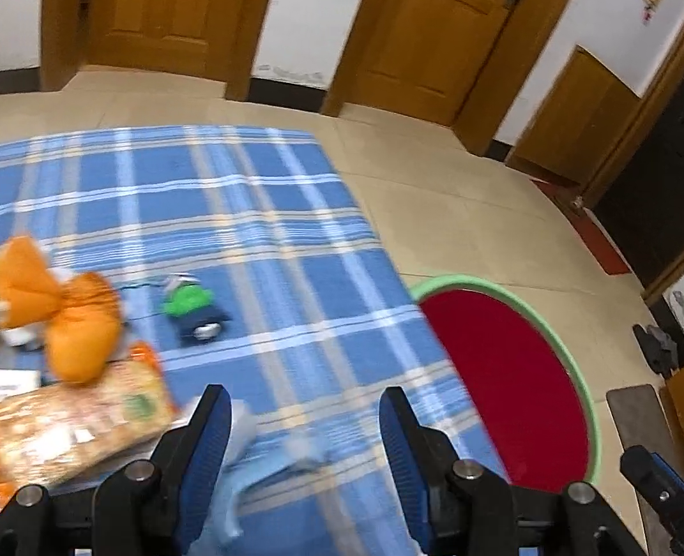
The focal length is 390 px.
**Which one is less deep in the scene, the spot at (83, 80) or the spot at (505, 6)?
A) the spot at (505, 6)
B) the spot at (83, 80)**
B

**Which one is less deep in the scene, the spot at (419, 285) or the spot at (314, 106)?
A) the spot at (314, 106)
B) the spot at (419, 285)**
B

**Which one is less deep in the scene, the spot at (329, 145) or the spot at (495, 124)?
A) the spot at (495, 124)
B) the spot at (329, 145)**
B

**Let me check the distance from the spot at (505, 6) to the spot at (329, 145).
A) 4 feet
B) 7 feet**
A

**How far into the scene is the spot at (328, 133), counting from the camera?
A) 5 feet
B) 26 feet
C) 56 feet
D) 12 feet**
A

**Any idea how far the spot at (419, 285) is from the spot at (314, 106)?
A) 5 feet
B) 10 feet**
A

